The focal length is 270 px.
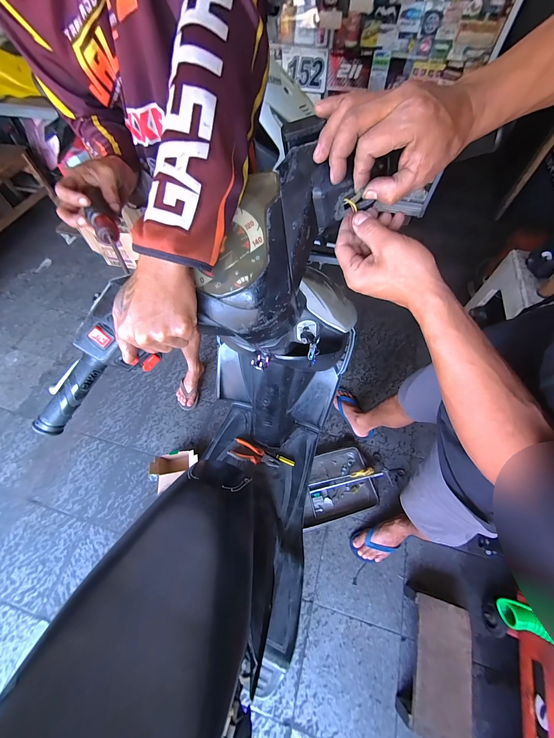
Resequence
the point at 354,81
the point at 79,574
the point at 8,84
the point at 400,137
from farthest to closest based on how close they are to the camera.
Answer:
the point at 8,84 > the point at 354,81 > the point at 79,574 > the point at 400,137

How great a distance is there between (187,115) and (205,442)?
1105mm

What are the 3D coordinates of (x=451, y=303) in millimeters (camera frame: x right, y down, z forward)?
(187, -69, 287)

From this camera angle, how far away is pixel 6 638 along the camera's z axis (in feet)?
2.869

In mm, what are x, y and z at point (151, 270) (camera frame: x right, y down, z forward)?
(-124, -97, 267)

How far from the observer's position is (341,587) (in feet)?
3.033

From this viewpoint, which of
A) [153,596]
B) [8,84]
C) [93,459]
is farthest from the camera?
[8,84]

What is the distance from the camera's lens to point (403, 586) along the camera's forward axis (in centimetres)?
94.1

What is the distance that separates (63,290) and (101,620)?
5.996 ft

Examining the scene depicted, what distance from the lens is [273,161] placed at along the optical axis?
3.429 ft

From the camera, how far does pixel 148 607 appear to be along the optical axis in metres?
0.355

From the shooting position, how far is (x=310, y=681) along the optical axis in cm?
81.6

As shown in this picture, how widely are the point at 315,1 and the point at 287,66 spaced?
8.68 inches

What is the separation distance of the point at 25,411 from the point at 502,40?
257.4 cm

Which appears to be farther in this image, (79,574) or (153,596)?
(79,574)

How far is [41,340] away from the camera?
4.711 feet

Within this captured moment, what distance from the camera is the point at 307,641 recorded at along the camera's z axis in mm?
860

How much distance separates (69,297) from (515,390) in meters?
2.021

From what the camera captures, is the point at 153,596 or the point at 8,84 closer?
the point at 153,596

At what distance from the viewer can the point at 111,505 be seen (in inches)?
41.90

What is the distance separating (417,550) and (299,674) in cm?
54.4

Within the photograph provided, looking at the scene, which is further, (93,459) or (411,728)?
(93,459)

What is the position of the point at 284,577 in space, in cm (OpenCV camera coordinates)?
(1.9, 49.7, 63.7)
